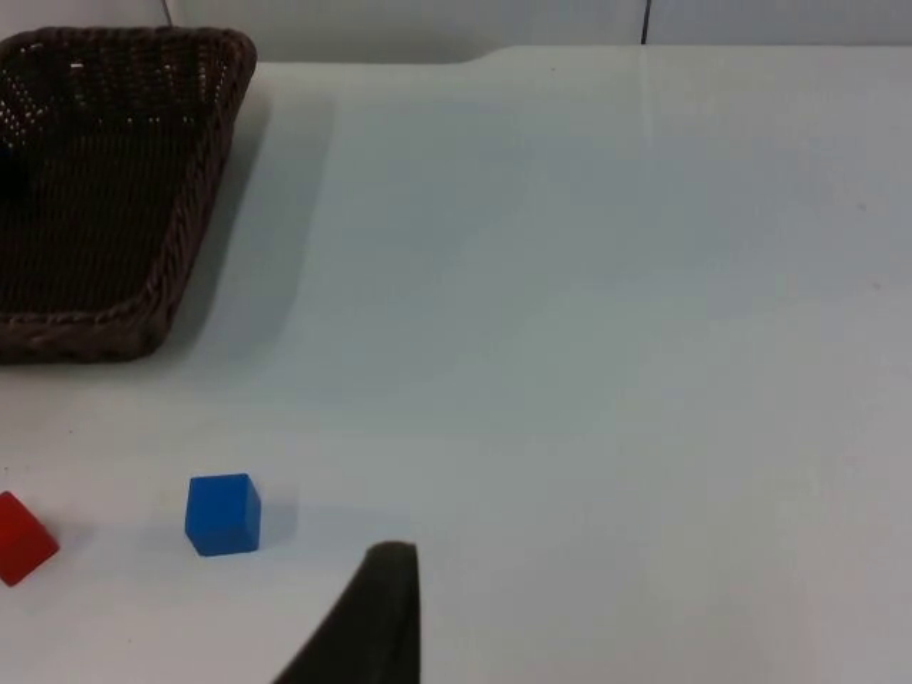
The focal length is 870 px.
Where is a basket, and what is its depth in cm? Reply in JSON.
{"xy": [118, 114], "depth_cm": 66.1}
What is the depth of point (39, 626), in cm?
41.4
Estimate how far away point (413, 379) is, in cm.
50.1
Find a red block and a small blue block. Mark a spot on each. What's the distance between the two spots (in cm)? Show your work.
Red block: at (26, 545), depth ≈ 42.1 cm
Small blue block: at (223, 502), depth ≈ 42.0 cm
Offset in the image plane ≈ 9.6 cm
Depth offset = 42.1 - 42.0 = 0.1 cm
Distance = √(offset in the image plane² + depth offset²) = √(9.6² + 0.1²) = 9.6 cm
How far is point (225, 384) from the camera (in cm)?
50.5
